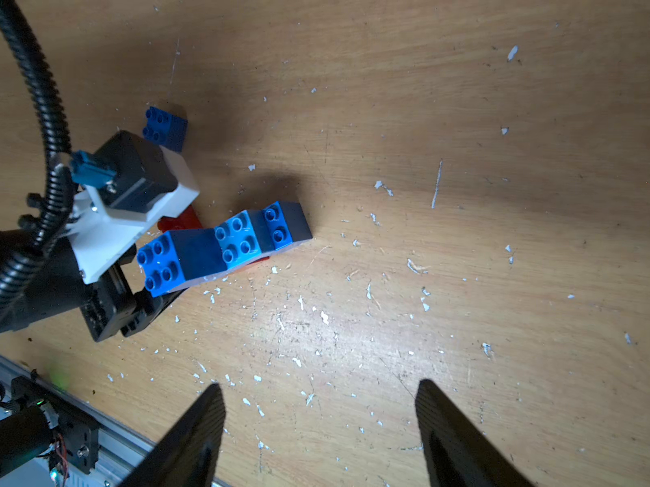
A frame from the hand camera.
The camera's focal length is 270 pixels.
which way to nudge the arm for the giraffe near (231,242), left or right left
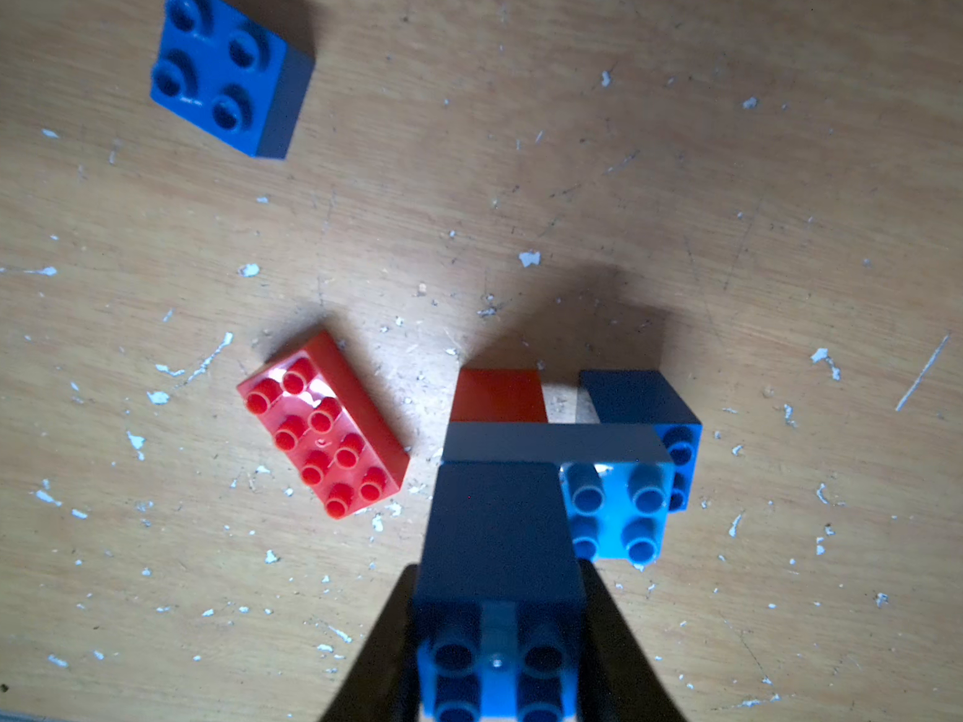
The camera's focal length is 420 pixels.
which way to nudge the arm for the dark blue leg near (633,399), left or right right
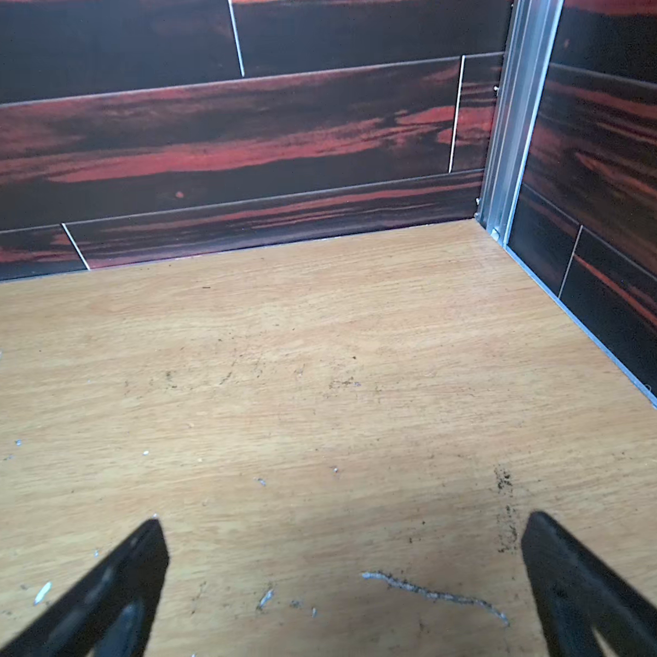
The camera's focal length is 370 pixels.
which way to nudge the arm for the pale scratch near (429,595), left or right right
